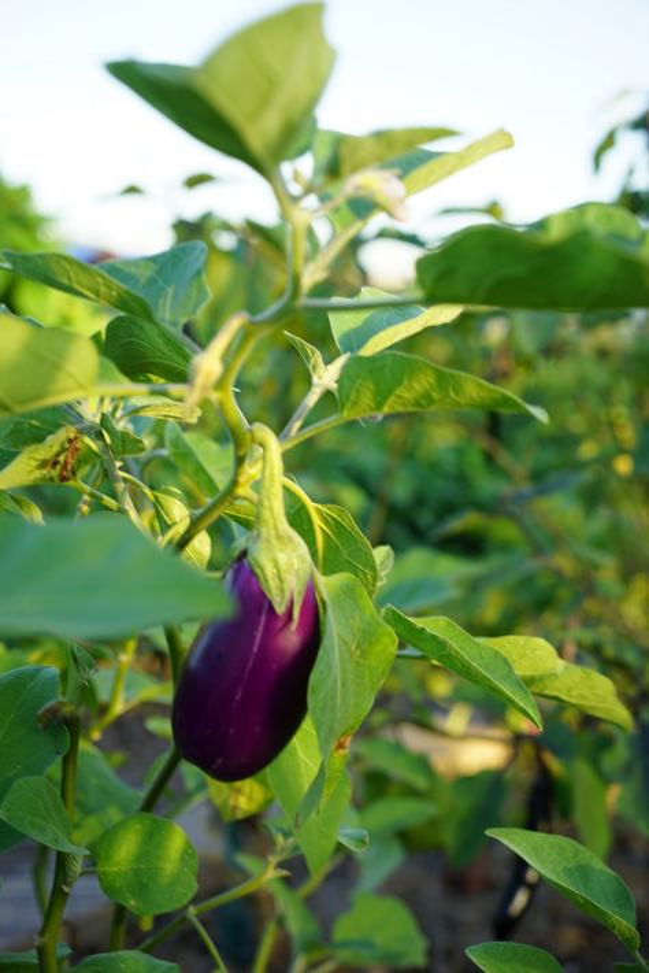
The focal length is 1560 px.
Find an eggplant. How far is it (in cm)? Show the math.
Location: (245, 681)
Endpoints: (210, 774), (308, 583)
Span in pixels = sqrt((308 - 210)^2 + (774 - 583)^2) = 215 px
True span ≈ 11.7 cm
Depth = focal length * true span / span in pixels = 1560 * 11.7 / 215 = 84.9 cm
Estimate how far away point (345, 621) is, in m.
0.840
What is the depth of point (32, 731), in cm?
97.2
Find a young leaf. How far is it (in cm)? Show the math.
Location: (418, 389)
Endpoints: (338, 381), (541, 409)
Span in pixels = sqrt((541 - 338)^2 + (409 - 381)^2) = 205 px
True span ≈ 10.8 cm
Depth = focal length * true span / span in pixels = 1560 * 10.8 / 205 = 82.2 cm
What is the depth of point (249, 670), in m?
0.834
